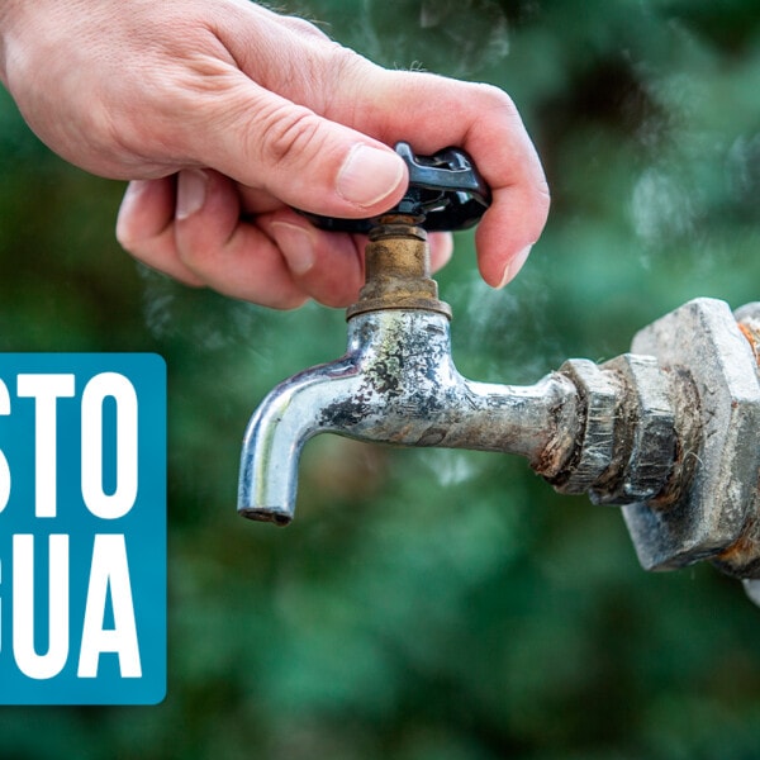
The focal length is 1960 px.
<question>Depth of the faucet handle lever from the viewer? Answer in centimetres. Leave out the unit.</question>
<answer>54.4</answer>
<question>Depth of the hex nut at pixel column 640, row 433 from the viewer? Answer in centimetres. Leave out the unit.</question>
<answer>54.7</answer>
<question>Depth of the spot at column 656, row 469 from the viewer? Answer in centimetres. Leave out the unit.</question>
<answer>54.6</answer>
<question>Depth of the spot at column 147, row 48 from the viewer? Answer in centimetres. Leave out the unit.</question>
<answer>57.0</answer>
<question>Depth of the spot at column 665, row 386 from the viewer? Answer in centimetres. Leave out the unit.</question>
<answer>55.3</answer>
<question>Depth of the spot at column 503, row 196 from the viewer? Answer in centimetres. Leave out the unit.</question>
<answer>57.7</answer>
<question>What is the Euclidean distance between the hex nut at pixel column 640, row 433 and the faucet handle lever at pixel column 431, row 193? Answer in centimetres. Leave out the unit.</question>
<answer>8.9</answer>
